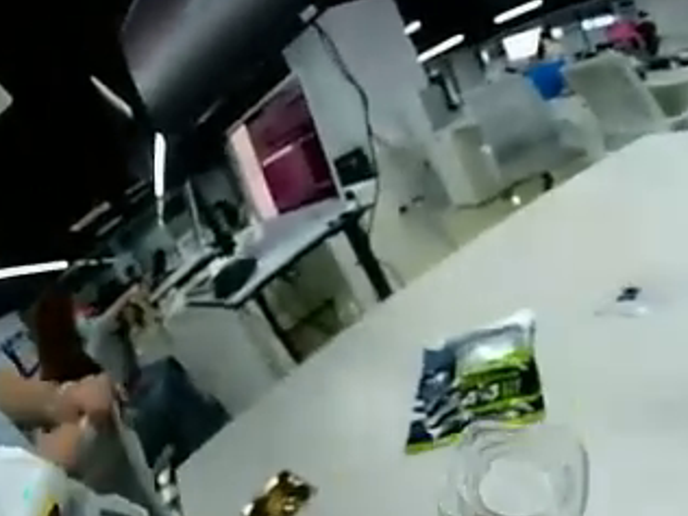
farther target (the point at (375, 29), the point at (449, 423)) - The point at (375, 29)
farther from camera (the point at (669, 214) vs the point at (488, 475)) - The point at (669, 214)
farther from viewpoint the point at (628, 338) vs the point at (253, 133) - The point at (253, 133)
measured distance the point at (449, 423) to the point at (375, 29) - 493 cm
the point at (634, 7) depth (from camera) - 365 cm
